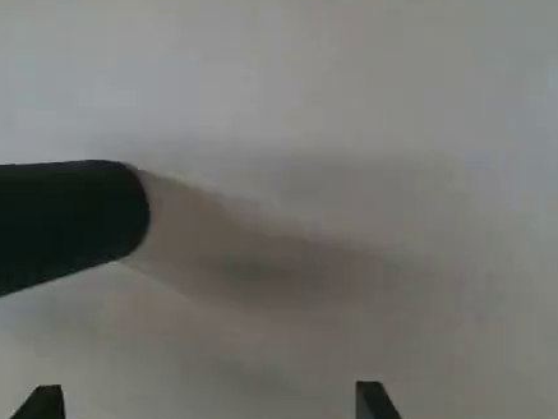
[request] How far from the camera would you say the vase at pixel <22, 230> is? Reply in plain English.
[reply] The camera sees the vase at pixel <22, 230> at a depth of 12.8 in.
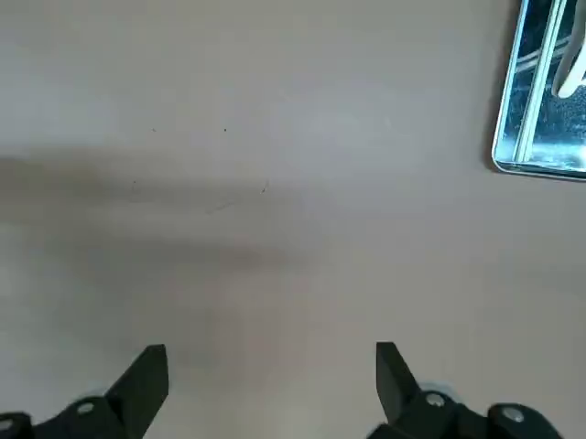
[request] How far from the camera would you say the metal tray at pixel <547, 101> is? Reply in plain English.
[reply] The camera sees the metal tray at pixel <547, 101> at a depth of 19.4 in.
